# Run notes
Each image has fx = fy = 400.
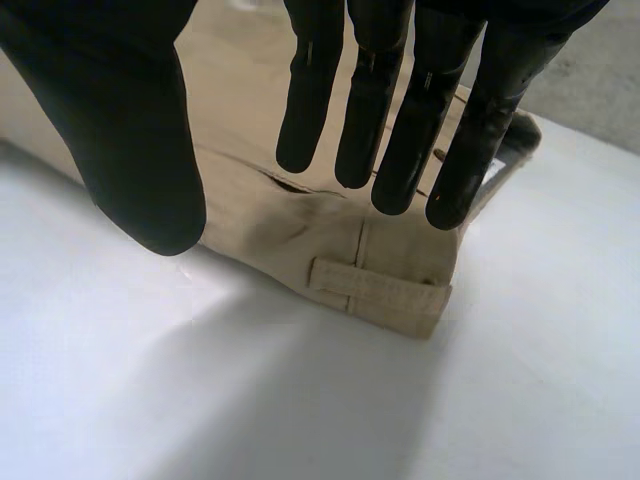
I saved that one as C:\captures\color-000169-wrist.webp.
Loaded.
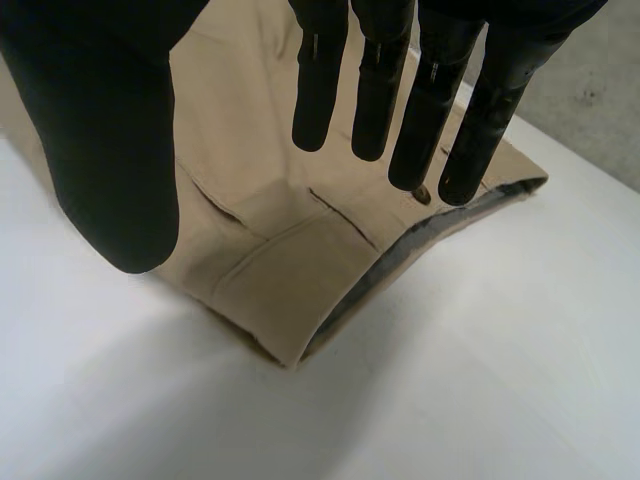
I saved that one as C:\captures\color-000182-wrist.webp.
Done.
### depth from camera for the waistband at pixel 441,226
28.7cm

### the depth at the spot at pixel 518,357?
21.8cm

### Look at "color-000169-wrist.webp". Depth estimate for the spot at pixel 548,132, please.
53.8cm

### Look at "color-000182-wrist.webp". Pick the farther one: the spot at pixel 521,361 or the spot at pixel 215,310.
the spot at pixel 521,361

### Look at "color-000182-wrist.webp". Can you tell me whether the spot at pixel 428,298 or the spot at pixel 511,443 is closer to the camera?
the spot at pixel 511,443

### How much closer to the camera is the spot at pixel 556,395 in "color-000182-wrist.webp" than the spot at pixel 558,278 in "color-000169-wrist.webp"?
3.2cm

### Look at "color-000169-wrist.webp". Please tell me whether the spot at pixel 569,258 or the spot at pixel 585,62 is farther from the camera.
the spot at pixel 585,62

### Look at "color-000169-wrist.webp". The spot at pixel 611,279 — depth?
25.1cm

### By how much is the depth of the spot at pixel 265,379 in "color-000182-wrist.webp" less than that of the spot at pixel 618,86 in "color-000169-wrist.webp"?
37.9cm

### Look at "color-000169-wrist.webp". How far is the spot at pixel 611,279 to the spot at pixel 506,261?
7.4cm

